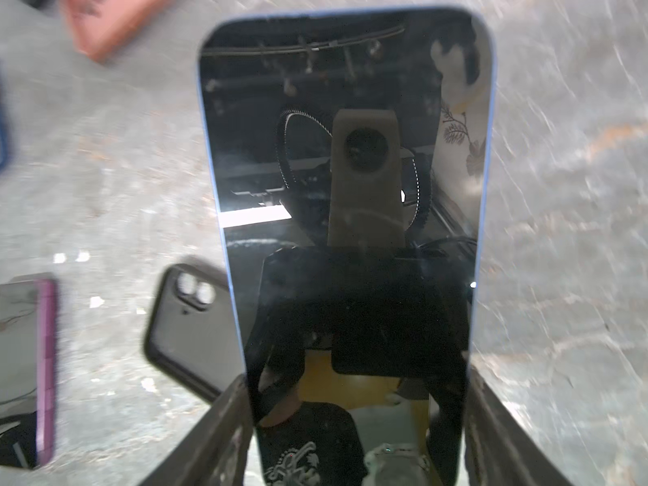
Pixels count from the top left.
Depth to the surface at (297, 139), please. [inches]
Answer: about 3 in
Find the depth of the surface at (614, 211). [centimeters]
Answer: about 13 cm
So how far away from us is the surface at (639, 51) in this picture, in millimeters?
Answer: about 128 mm
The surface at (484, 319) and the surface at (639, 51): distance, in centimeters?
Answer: about 16 cm
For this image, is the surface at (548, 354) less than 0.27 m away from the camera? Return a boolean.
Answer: true
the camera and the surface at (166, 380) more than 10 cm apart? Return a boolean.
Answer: true
